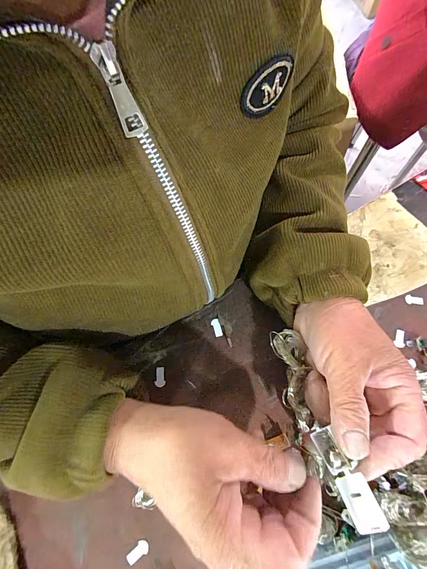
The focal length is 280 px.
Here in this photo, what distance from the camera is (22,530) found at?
0.734 feet

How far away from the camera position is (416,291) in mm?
294

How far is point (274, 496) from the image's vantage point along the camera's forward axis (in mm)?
182

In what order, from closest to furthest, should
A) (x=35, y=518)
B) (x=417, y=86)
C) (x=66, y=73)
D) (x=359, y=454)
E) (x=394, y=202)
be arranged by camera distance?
(x=66, y=73), (x=359, y=454), (x=35, y=518), (x=394, y=202), (x=417, y=86)

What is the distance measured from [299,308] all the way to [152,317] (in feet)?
0.399

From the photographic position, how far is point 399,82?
0.612 meters

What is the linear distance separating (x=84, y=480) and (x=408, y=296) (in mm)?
321

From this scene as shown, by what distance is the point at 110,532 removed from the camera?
227 millimetres

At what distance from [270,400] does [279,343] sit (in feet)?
0.189

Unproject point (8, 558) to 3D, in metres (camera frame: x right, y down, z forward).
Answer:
(-0.151, 0.202, 0.210)

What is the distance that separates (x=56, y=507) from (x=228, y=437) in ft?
0.580

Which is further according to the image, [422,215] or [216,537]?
[422,215]

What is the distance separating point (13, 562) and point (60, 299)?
20.1 centimetres

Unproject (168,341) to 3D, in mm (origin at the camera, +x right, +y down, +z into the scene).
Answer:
(-44, 55, 275)

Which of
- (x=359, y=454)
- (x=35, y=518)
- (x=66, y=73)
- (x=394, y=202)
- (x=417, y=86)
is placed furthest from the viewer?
(x=417, y=86)

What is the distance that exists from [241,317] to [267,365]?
0.051 metres

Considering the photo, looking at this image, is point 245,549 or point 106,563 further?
point 106,563

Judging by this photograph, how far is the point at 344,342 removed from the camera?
0.189m

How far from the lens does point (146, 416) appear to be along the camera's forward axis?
0.172m

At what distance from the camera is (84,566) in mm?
220

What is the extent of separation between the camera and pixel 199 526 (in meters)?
0.141

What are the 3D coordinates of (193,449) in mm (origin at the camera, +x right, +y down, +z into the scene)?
(-11, 91, 156)

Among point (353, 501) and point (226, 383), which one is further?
point (226, 383)
